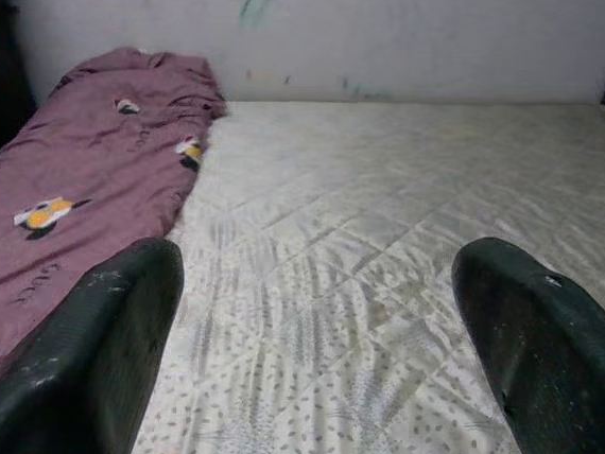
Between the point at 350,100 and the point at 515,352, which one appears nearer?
the point at 515,352

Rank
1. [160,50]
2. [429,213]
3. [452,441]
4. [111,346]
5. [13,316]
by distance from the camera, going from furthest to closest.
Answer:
[160,50] → [429,213] → [13,316] → [452,441] → [111,346]

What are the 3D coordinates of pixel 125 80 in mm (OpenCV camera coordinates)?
(-464, -385, 1127)

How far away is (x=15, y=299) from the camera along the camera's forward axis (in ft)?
1.831

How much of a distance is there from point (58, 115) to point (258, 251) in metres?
0.668

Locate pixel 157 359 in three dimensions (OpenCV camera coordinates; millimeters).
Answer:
(-30, 28, 89)

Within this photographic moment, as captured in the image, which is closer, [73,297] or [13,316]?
[73,297]

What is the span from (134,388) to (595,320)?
0.077 meters

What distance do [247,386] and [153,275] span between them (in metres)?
0.435

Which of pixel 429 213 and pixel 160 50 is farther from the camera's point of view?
pixel 160 50

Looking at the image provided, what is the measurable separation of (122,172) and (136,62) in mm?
493

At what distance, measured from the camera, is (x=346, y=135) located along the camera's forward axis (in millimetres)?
1108

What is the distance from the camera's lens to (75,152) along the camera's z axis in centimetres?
91.4

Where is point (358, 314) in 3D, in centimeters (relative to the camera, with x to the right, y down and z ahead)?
(7.5, 11.9, 58.3)

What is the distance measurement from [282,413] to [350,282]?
0.764 feet

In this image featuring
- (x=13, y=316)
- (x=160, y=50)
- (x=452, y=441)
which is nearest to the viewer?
(x=452, y=441)

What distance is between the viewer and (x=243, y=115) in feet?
3.956

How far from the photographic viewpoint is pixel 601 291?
63.9 centimetres

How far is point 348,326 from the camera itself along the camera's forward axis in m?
0.565

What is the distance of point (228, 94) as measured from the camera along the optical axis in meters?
1.313

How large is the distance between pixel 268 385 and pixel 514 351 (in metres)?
0.443

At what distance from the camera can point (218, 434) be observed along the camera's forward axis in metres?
0.435

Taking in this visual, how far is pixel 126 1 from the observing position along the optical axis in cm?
116.0
